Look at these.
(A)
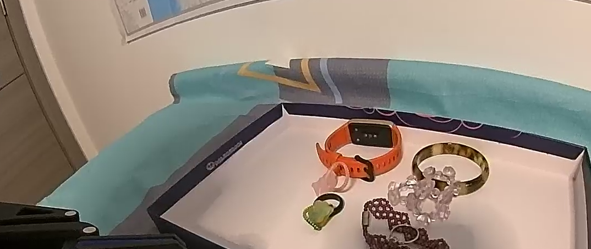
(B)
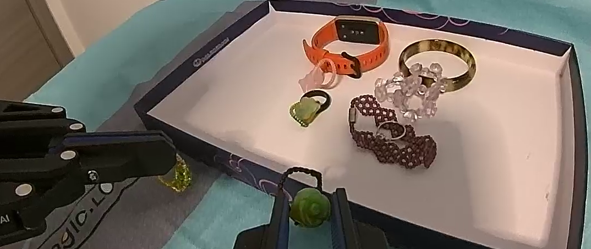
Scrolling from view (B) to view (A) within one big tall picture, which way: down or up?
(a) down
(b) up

b

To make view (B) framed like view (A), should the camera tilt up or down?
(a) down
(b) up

b

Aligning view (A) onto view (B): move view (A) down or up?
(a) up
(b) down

a

